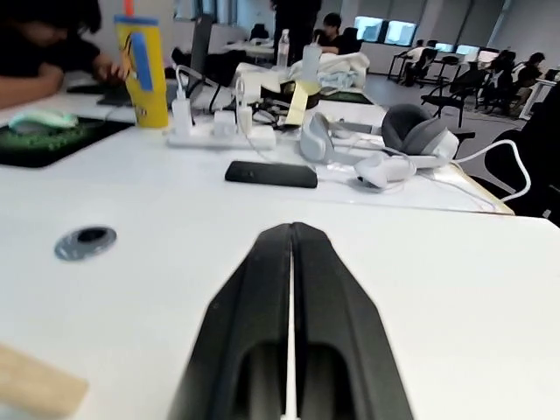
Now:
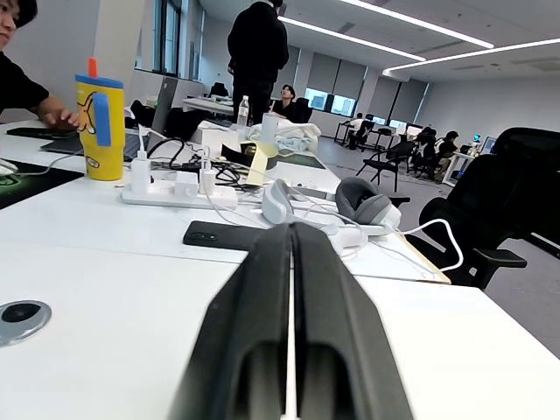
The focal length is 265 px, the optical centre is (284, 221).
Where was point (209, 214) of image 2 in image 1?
[249, 155]
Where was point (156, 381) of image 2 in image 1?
[203, 286]
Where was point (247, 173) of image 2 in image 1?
[286, 114]
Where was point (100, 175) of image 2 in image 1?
[148, 123]
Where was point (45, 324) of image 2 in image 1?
[111, 243]
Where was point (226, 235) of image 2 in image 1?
[265, 173]
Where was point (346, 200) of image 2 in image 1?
[394, 132]
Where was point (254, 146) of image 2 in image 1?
[293, 83]
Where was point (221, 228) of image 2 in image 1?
[261, 167]
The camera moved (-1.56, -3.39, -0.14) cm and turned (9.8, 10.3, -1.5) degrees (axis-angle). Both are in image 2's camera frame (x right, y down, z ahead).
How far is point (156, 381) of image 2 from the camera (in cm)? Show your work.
Same point in image 1: (203, 286)
Lens distortion: small
Without the rotation = (203, 286) rotated by (-9.8, -10.3, 1.5) degrees = (137, 341)
Parallax in y = 341 − 381 = -40 px
Pixels from centre = 341 − 221 = 120 px
Depth = (focal length × move down − pixels from centre × move ahead) ÷ parallax = (265 × (-3.39) − 120 × (-0.14)) ÷ (-40) = (-898.35 − (-16.8)) ÷ (-40) = -881.55 ÷ (-40) = 22.0 cm
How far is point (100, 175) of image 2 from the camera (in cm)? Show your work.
Same point in image 1: (148, 123)
Lens distortion: small
Without the rotation = (148, 123) rotated by (-9.8, -10.3, 1.5) degrees = (93, 160)
Parallax in y = 160 − 175 = -15 px
Pixels from centre = 160 − 221 = -61 px
Depth = (focal length × move down − pixels from centre × move ahead) ÷ parallax = (265 × (-3.39) − (-61) × (-0.14)) ÷ (-15) = (-898.35 − 8.54) ÷ (-15) = -906.89 ÷ (-15) = 60.5 cm
